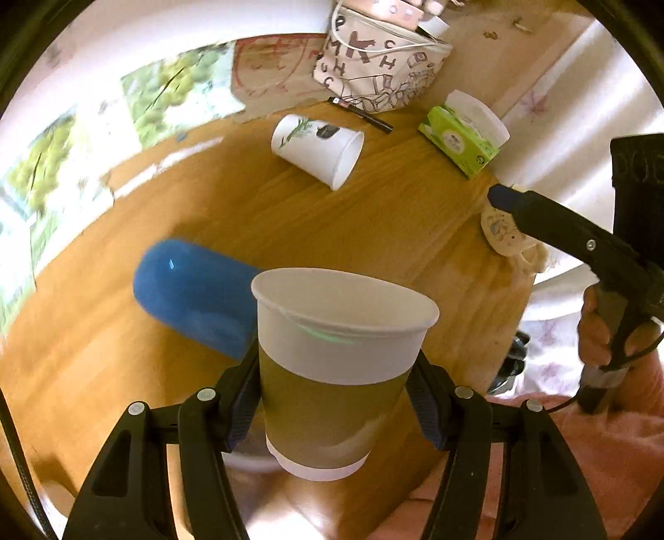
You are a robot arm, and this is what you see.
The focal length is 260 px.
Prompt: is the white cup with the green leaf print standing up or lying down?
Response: lying on its side

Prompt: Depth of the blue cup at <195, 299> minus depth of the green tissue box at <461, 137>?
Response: -174 mm.

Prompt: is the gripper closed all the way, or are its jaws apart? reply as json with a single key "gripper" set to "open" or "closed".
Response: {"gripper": "open"}

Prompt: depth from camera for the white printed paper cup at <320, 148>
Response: 227 mm.

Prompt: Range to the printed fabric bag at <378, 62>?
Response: 262 mm.

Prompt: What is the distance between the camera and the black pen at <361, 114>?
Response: 341 mm.

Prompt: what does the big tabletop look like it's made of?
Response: it looks like it's made of wood.

